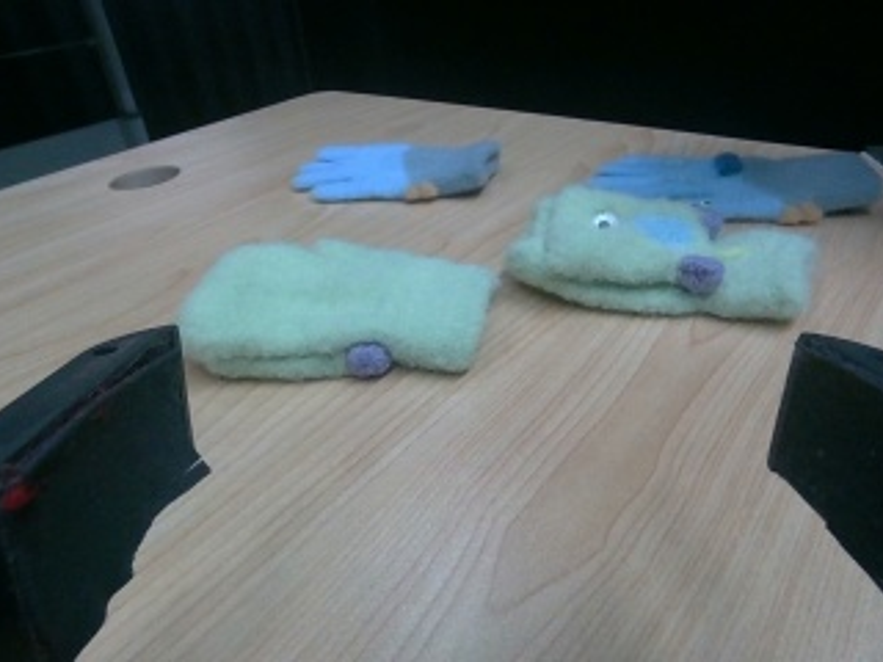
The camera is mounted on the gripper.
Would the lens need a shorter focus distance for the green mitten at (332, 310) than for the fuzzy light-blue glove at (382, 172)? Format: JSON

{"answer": "yes"}

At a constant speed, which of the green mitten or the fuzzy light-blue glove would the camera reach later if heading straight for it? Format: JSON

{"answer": "the fuzzy light-blue glove"}

